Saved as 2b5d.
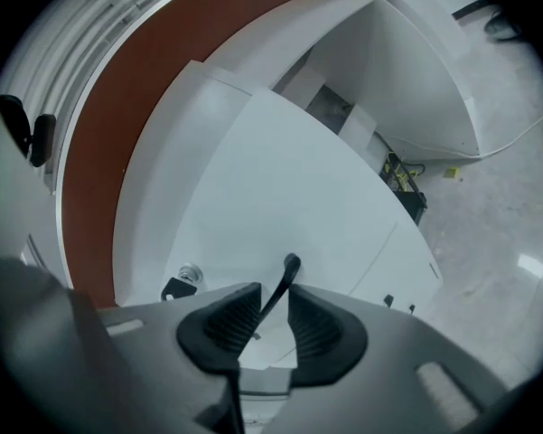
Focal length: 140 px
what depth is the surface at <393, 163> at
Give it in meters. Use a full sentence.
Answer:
Relative to the camera, the surface at <393, 163> sits at a depth of 0.585 m.
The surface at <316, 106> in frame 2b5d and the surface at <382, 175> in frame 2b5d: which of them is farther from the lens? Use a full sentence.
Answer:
Between the surface at <316, 106> in frame 2b5d and the surface at <382, 175> in frame 2b5d, the one lying at greater depth is the surface at <382, 175> in frame 2b5d.
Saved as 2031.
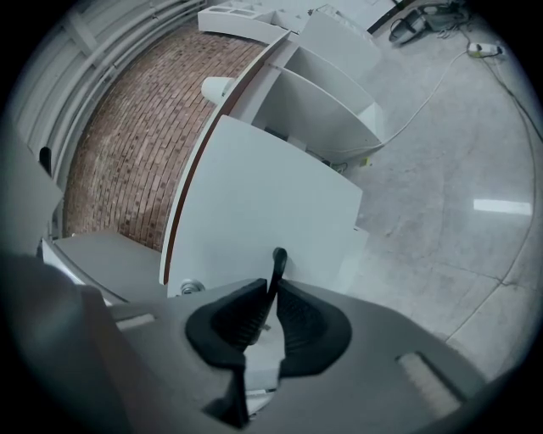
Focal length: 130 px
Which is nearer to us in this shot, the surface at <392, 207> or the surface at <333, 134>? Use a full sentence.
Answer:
Between the surface at <392, 207> and the surface at <333, 134>, the one that comes first in depth is the surface at <392, 207>.
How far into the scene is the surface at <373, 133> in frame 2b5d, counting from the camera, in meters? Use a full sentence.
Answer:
The surface at <373, 133> in frame 2b5d has a depth from the camera of 0.548 m.
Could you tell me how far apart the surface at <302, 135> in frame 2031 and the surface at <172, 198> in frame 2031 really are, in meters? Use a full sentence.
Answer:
The Euclidean distance from the surface at <302, 135> in frame 2031 to the surface at <172, 198> in frame 2031 measures 0.982 m.
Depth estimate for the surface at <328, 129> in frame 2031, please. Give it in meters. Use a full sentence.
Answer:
Seen from the camera, the surface at <328, 129> in frame 2031 lies at a depth of 0.620 m.
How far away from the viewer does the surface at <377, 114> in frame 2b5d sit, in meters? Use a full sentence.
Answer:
The depth of the surface at <377, 114> in frame 2b5d is 0.433 m.
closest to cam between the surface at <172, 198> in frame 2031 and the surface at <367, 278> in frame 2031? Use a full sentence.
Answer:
Comparing the surface at <172, 198> in frame 2031 with the surface at <367, 278> in frame 2031, the nearer to the camera is the surface at <367, 278> in frame 2031.
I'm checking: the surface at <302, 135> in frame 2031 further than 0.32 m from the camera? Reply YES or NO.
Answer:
YES
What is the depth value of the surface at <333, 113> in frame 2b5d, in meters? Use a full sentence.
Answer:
The distance between the lens and the surface at <333, 113> in frame 2b5d is 0.544 m.
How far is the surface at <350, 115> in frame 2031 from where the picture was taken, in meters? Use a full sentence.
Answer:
The distance from the camera to the surface at <350, 115> in frame 2031 is 0.468 m.
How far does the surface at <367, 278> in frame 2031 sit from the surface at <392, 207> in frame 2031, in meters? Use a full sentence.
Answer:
The direct distance between the surface at <392, 207> in frame 2031 and the surface at <367, 278> in frame 2031 works out to 0.333 m.
